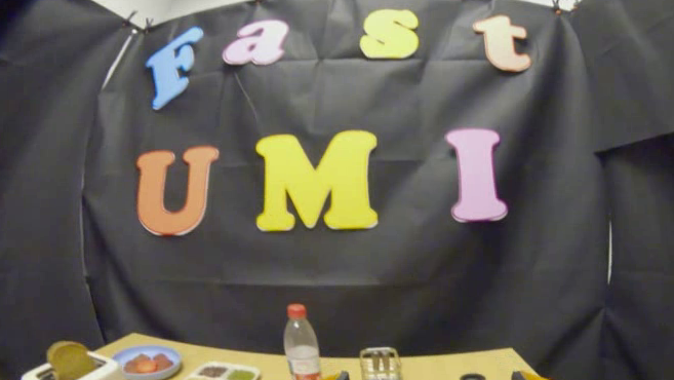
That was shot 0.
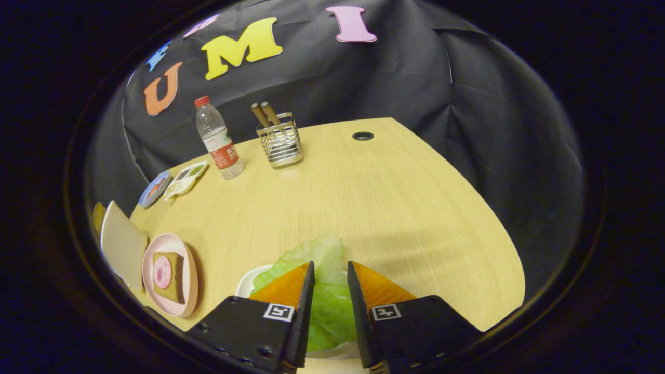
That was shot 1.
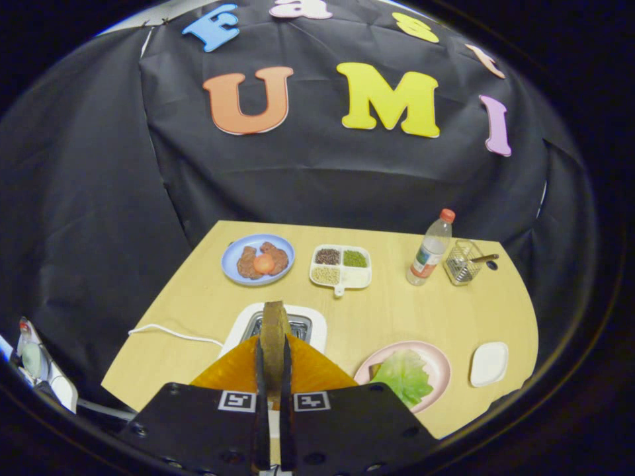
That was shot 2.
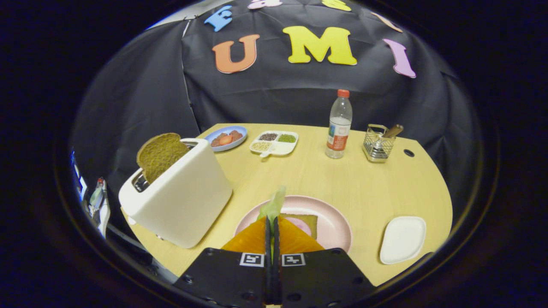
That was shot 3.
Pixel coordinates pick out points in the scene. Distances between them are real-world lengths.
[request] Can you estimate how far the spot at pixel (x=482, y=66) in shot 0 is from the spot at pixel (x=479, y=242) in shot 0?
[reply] Best guess: 0.664 m.
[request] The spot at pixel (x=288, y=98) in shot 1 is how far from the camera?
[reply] Roughly 0.557 m from the viewpoint.
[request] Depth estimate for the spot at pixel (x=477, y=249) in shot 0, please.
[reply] Roughly 0.866 m from the viewpoint.
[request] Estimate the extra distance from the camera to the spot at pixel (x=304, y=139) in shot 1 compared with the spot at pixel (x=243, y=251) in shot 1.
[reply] Around 0.252 m deeper.
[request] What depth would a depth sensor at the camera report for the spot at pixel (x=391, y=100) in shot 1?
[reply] It's about 0.598 m away.
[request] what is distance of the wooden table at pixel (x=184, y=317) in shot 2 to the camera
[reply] The wooden table at pixel (x=184, y=317) in shot 2 sits about 0.389 m away.
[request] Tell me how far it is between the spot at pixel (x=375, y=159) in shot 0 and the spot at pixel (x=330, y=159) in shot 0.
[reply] Close to 0.132 m.
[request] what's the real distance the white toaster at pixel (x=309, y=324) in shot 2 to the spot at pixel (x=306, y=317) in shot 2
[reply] Roughly 0.013 m.
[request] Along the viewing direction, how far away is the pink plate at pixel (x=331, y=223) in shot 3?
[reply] That's 0.217 m.
